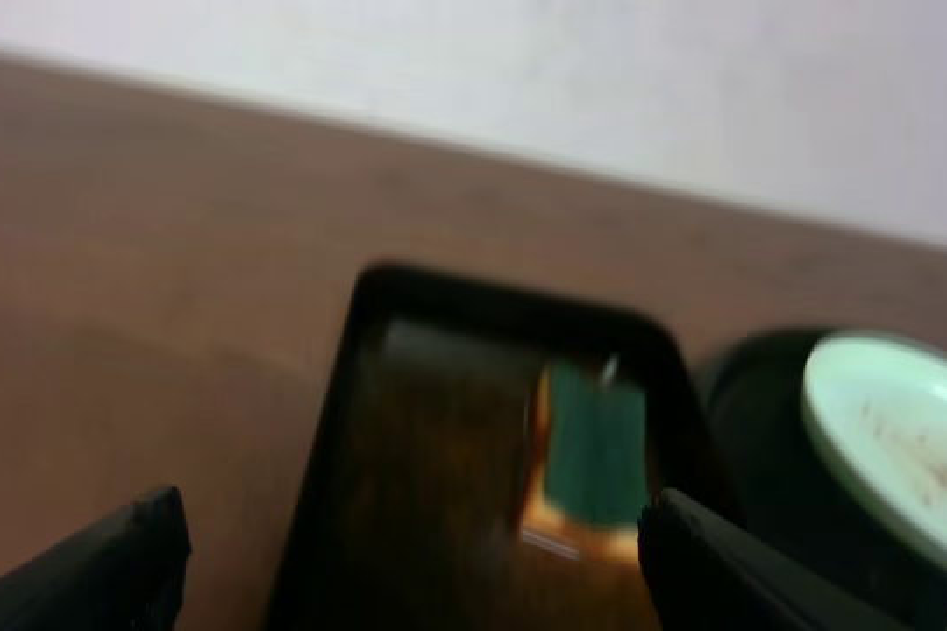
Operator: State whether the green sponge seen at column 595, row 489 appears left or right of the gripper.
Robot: Right
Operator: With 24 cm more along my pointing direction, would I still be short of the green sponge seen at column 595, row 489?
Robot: No
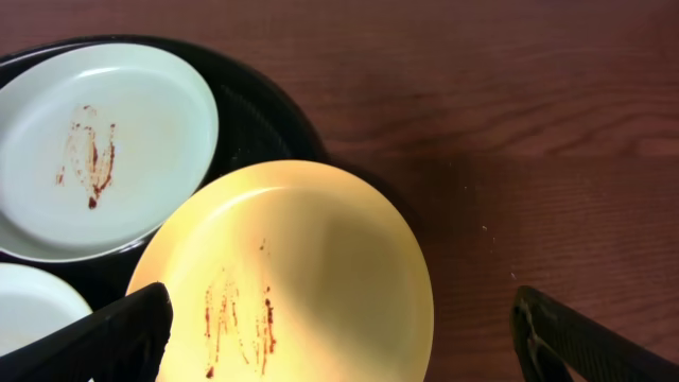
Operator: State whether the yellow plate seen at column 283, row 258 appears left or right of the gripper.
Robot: Left
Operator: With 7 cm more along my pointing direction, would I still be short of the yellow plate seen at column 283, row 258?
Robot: Yes
